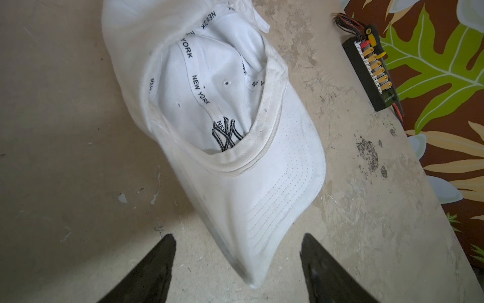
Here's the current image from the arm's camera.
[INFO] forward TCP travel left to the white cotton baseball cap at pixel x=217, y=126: 10.1 centimetres
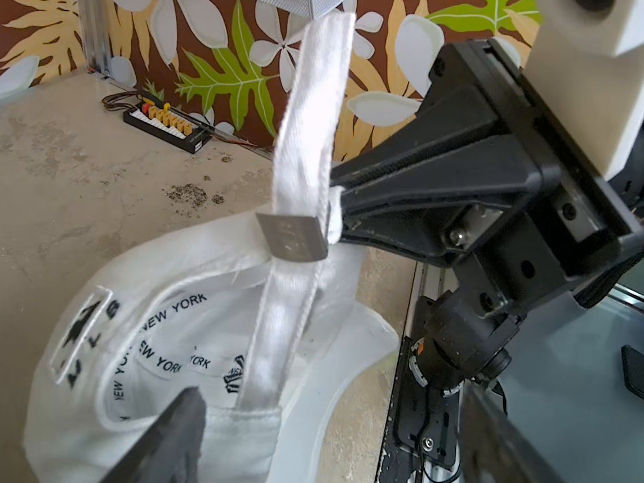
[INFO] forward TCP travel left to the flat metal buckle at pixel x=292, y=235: 3.4 centimetres
